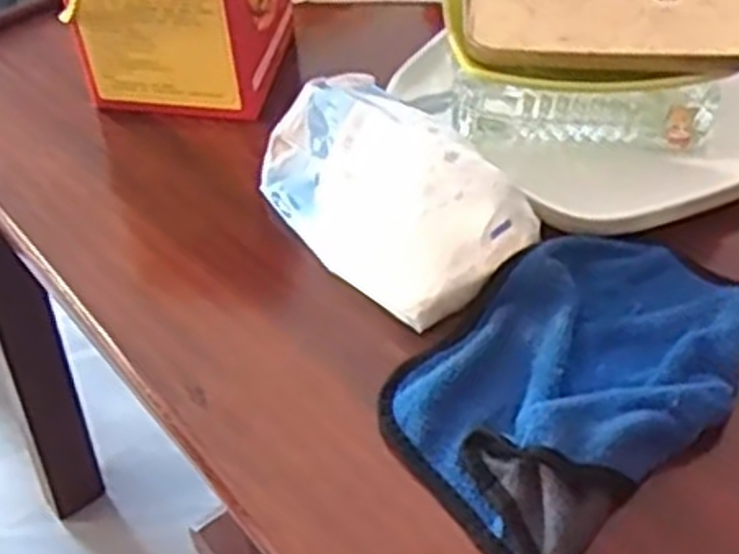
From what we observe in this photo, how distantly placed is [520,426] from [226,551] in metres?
0.711

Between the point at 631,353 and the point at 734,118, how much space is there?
0.176 m

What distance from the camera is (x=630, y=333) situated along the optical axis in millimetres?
466

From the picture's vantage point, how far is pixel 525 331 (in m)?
0.464

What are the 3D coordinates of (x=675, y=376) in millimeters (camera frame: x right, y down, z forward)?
(129, 42, 431)

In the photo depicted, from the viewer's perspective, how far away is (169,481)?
116.8 centimetres

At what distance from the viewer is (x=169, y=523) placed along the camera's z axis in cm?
115.1

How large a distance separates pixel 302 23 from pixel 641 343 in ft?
1.046

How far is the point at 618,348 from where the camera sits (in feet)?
1.513

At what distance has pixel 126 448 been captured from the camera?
1.187 meters

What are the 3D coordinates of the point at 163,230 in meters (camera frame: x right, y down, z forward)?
(-0.133, -0.030, 0.636)

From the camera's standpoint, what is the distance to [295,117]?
0.517 m

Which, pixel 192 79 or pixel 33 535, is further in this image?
pixel 33 535

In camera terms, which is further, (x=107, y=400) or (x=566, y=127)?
(x=107, y=400)

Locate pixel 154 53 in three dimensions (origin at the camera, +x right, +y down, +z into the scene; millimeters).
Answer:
(-118, -122, 541)

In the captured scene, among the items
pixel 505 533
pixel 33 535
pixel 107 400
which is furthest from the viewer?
pixel 107 400

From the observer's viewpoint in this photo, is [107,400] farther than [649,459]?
Yes

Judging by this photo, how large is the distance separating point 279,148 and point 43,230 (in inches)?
6.48

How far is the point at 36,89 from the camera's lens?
1.912ft

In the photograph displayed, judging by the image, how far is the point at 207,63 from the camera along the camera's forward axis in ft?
1.779

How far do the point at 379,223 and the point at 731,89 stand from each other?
22.6 centimetres

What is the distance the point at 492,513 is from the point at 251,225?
31.2 centimetres

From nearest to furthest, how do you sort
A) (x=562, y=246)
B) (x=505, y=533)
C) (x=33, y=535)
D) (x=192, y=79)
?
(x=505, y=533), (x=562, y=246), (x=192, y=79), (x=33, y=535)
